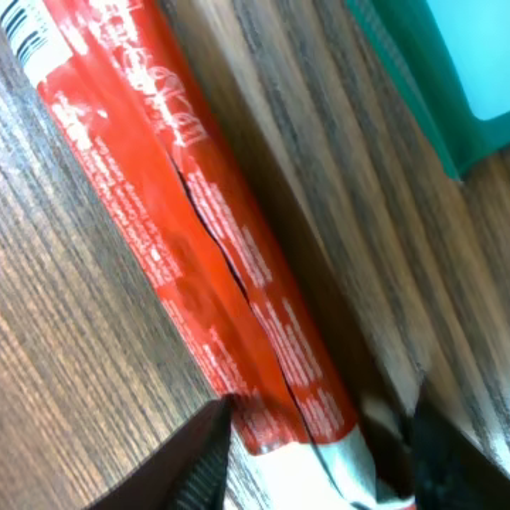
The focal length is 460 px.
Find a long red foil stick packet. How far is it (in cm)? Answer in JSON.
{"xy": [95, 48], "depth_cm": 7.7}
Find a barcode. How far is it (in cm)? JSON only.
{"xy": [38, 47], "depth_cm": 7.9}
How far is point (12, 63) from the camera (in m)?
0.094
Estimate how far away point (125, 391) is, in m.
0.109
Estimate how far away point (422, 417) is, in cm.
8.4
